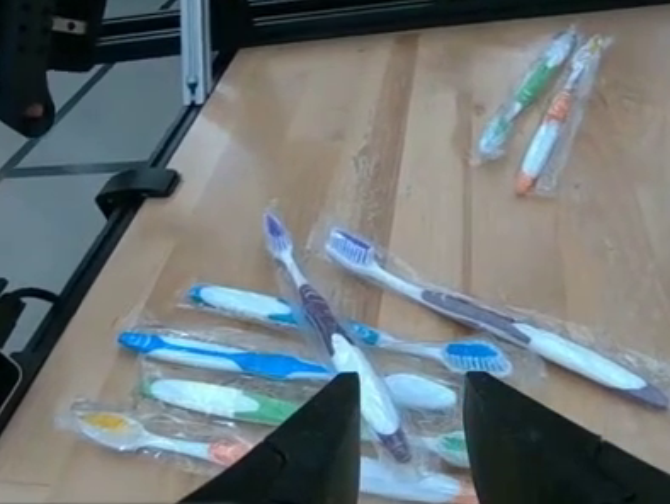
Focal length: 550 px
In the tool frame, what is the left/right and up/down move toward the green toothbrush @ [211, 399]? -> 79 millimetres to the left, 80 millimetres down
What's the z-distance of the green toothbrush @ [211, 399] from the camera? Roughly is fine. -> approximately 259 millimetres
